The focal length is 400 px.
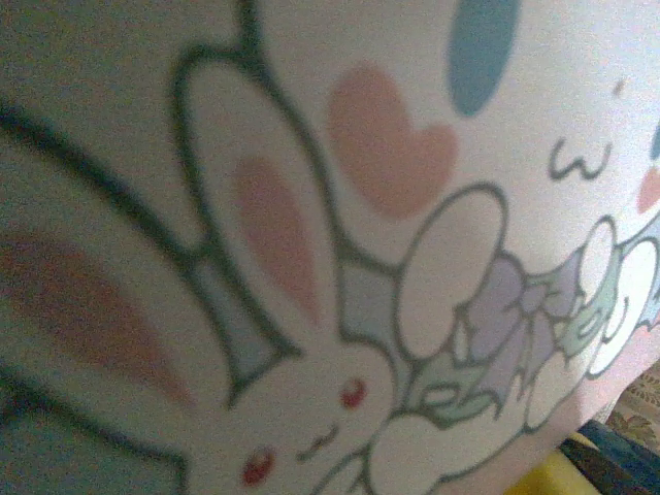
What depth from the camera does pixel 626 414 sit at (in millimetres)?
510

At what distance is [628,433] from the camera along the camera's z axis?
0.504 m
